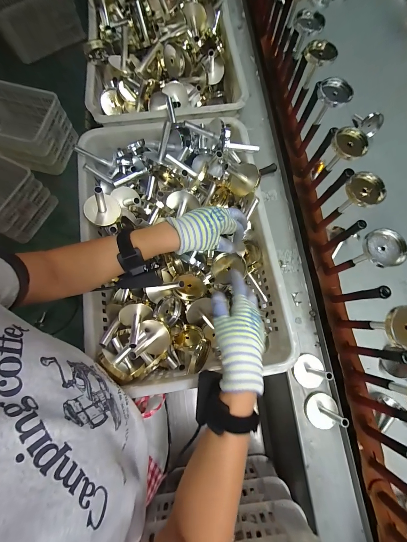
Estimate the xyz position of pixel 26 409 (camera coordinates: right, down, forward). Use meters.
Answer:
(-0.149, 0.117, 0.197)

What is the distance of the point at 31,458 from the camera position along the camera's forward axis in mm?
178

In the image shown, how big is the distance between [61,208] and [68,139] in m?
0.472

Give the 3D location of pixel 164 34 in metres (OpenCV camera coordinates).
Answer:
(-0.092, -0.564, 0.557)

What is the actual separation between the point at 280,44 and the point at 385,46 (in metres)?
0.503

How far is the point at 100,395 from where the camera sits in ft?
0.845

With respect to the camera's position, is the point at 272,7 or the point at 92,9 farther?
the point at 272,7

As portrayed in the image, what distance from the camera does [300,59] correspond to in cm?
56.9

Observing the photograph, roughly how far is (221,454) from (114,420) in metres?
0.131

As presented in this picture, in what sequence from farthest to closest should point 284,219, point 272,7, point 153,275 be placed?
1. point 272,7
2. point 284,219
3. point 153,275

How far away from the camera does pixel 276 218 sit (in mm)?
583

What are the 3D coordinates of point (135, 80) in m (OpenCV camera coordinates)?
(-0.161, -0.450, 0.552)

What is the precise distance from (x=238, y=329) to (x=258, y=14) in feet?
3.562

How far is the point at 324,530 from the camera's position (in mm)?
416

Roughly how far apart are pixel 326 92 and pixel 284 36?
342mm

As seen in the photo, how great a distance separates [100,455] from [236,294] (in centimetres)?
24.6

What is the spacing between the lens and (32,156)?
4.610ft

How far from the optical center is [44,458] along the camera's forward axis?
0.595 ft

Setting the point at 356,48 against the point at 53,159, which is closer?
the point at 356,48

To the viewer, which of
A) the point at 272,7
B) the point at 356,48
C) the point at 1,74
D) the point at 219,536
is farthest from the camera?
the point at 1,74

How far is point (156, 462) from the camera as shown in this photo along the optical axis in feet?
1.266

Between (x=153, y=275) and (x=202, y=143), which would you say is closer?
(x=153, y=275)

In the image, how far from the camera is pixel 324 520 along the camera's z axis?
1.391ft
